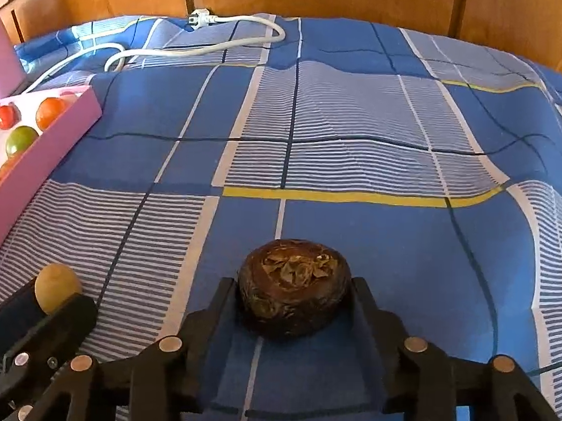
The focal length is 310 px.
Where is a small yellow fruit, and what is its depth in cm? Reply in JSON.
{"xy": [57, 282], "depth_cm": 10.9}
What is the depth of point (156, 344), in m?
0.075
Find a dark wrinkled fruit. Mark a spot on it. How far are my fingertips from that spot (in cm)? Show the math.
Where the fingertips would meet: pixel (294, 288), depth ≈ 12.9 cm
Dark wrinkled fruit: pixel (294, 284), depth ≈ 10.5 cm
Ahead = object depth - fingertip depth = 10.5 - 12.9 = -2.4 cm
Right of the fingertips ≈ 0.0 cm
Down from the fingertips ≈ -0.8 cm
Straight-line distance = √(ahead² + right² + down²) = √((-2.4)² + 0.0² + (-0.8)²) = 2.5 cm
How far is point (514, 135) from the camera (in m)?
0.192
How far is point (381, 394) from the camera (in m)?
0.065
